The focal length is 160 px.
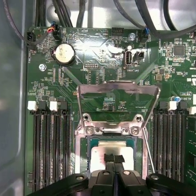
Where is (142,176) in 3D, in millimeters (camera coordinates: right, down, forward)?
(48, 84, 169)

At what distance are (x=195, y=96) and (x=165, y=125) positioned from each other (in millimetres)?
47

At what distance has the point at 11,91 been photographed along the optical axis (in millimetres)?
151

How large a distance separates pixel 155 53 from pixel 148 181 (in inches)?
5.08

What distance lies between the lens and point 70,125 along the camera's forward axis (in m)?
0.17

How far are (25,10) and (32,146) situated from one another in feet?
0.47

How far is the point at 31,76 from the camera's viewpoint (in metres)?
0.17

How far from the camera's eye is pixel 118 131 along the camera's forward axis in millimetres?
167

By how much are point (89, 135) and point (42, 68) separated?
3.40 inches

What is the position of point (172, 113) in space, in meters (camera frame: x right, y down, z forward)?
(0.078, 0.016, 0.164)

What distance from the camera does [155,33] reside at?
0.506 ft

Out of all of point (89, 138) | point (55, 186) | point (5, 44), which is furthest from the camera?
point (89, 138)

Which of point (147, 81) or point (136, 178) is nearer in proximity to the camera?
point (136, 178)

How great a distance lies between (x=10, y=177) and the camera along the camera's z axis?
151 mm

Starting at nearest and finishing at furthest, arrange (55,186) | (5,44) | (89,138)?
1. (55,186)
2. (5,44)
3. (89,138)

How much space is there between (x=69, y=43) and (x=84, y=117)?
8.2 centimetres

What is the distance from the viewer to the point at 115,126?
0.17 metres

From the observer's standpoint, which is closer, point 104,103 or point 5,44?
point 5,44

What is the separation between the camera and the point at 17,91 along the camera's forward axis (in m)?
0.16

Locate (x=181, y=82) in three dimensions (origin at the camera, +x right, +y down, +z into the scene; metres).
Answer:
(0.092, -0.017, 0.173)

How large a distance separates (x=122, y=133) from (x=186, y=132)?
6.6 centimetres

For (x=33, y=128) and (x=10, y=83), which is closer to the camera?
(x=10, y=83)

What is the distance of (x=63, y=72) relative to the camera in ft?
0.57
